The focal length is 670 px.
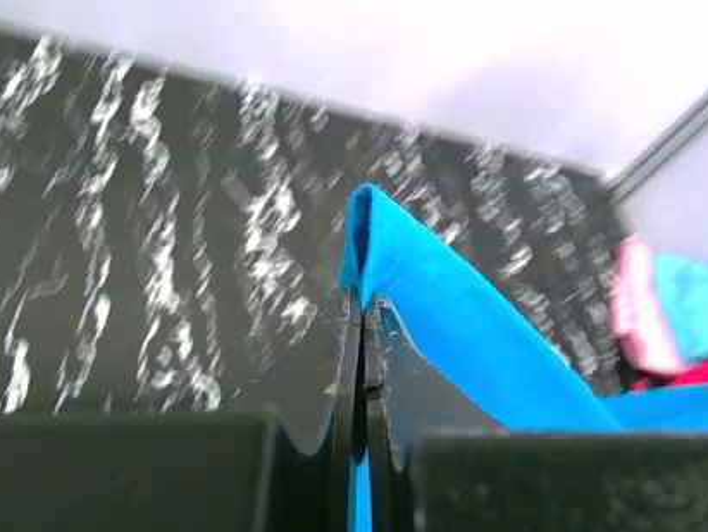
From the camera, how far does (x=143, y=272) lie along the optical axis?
611 millimetres

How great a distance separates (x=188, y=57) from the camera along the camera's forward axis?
2.537 feet

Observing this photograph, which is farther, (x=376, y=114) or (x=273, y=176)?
(x=376, y=114)

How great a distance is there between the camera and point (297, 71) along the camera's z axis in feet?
2.673

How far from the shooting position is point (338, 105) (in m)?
0.872

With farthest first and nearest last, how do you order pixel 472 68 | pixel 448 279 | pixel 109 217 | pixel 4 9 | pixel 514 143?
pixel 514 143 → pixel 472 68 → pixel 4 9 → pixel 109 217 → pixel 448 279

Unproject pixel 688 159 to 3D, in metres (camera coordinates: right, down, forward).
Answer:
(0.512, -0.163, 1.000)

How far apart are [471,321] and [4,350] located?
46.2cm

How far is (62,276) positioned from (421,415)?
1.824ft

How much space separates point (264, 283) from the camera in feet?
2.169

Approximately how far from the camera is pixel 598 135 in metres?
1.005

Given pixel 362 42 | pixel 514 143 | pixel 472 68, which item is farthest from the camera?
pixel 514 143

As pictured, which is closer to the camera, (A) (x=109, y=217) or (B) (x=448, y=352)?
(B) (x=448, y=352)

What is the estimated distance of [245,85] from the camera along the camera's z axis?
81.8 cm

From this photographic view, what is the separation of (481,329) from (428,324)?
14 millimetres

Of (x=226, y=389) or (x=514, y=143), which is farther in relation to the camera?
(x=514, y=143)

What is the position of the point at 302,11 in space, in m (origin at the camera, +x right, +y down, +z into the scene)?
(-0.058, -0.286, 0.740)

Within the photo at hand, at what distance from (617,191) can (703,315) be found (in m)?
0.335

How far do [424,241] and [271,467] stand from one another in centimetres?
12.1

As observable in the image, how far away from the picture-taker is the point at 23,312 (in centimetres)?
54.2

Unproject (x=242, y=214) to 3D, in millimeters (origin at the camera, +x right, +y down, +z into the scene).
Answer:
(-116, -54, 700)

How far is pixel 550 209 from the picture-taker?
95.4 cm

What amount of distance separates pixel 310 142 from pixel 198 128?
0.454ft
